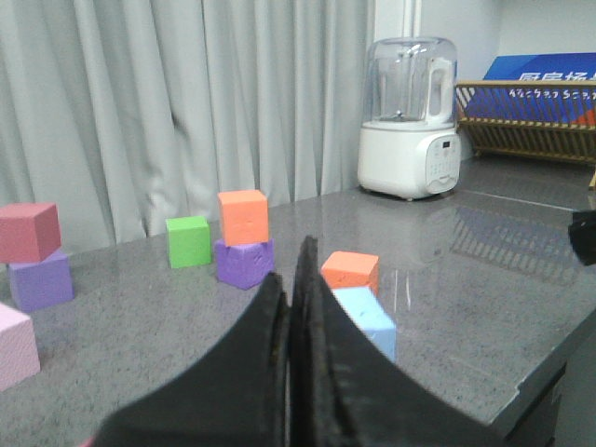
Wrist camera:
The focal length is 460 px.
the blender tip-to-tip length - 0.37 metres.
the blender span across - 0.23 metres.
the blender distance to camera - 1.07 metres.
